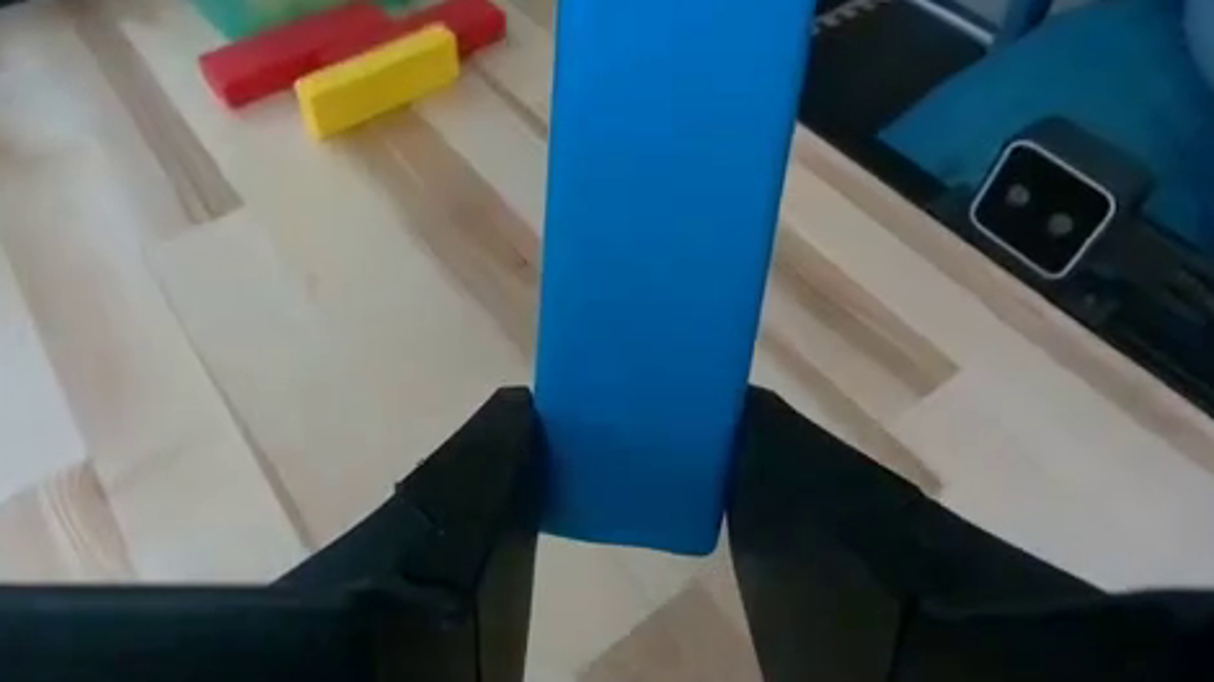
width of the yellow block at (368, 86) in scene	2.7 centimeters
viewer distance to the yellow block at (368, 86)	37.1 centimeters
depth reading for the red block at (251, 65)	38.5 centimeters
the yellow block at (368, 86) measured length	7.6 centimeters
Distance (the red block at (251, 65), the yellow block at (368, 86))	6.0 centimeters
